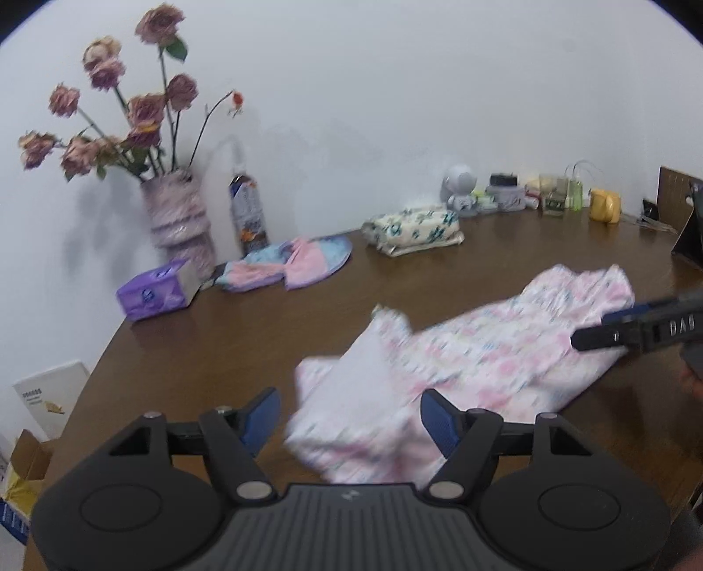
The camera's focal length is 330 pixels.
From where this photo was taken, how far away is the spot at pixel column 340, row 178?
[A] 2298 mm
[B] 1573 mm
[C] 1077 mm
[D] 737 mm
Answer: [D] 737 mm
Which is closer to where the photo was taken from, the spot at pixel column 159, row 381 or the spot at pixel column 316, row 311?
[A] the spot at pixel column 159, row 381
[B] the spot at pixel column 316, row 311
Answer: [A] the spot at pixel column 159, row 381
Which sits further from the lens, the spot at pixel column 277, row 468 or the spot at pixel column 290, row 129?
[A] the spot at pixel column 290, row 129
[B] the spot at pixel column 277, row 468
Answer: [A] the spot at pixel column 290, row 129
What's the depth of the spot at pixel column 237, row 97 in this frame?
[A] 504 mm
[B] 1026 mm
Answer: [A] 504 mm
